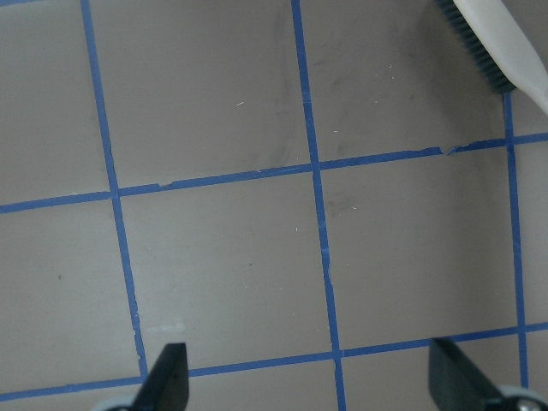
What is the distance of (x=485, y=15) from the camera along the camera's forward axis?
41.4 cm

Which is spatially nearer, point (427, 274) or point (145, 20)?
point (145, 20)

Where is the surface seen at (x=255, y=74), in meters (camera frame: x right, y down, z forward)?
(-0.023, -0.156, 0.467)

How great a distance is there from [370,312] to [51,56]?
490mm

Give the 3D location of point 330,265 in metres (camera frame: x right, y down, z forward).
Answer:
(0.069, 0.072, 0.491)

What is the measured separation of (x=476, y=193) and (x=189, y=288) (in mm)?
371

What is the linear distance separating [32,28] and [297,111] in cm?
32.2

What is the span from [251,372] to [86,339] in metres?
0.212

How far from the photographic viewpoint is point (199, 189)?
1.575ft

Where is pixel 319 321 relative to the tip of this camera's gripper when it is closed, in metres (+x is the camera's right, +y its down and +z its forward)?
(0.044, 0.086, 0.338)

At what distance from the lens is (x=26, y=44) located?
460 millimetres

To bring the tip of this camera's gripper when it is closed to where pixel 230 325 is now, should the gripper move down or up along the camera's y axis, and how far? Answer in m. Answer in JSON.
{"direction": "down", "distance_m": 0.091}

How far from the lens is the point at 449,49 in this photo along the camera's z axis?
46.7 centimetres

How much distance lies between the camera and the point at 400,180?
0.481 metres

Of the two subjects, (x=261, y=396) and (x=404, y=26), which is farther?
(x=261, y=396)

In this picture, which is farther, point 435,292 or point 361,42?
point 435,292

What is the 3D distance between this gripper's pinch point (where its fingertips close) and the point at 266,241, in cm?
32.8

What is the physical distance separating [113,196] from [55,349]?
0.210 m

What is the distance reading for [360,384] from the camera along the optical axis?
0.508 metres

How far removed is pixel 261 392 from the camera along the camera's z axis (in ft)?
1.665

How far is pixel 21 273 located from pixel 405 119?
1.652 ft

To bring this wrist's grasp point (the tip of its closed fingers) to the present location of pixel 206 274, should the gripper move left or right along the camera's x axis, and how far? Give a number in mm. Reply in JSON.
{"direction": "left", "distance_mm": 97}

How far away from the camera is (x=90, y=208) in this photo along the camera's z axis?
0.481m

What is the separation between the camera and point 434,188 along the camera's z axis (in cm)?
48.3

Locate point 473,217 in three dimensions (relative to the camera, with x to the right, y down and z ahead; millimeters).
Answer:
(244, 13, 487)
